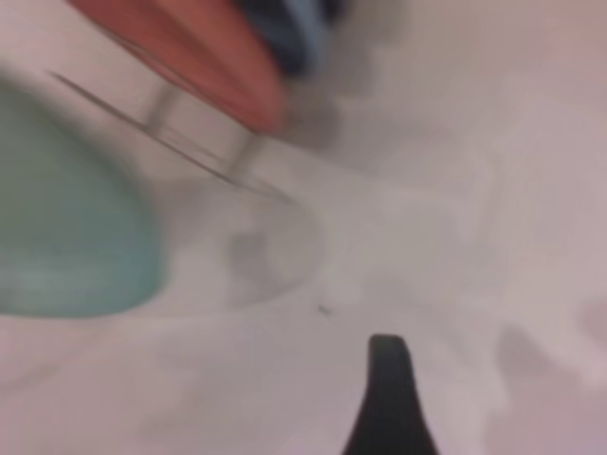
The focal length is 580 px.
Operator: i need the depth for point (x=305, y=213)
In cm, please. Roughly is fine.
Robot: 35 centimetres
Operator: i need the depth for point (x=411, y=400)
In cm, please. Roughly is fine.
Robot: 10 centimetres
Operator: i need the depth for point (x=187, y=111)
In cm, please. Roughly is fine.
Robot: 41 centimetres
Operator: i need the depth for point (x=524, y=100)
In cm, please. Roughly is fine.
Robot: 31 centimetres
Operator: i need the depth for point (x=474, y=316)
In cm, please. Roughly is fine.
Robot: 30 centimetres
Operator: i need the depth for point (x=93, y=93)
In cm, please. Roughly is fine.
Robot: 45 centimetres
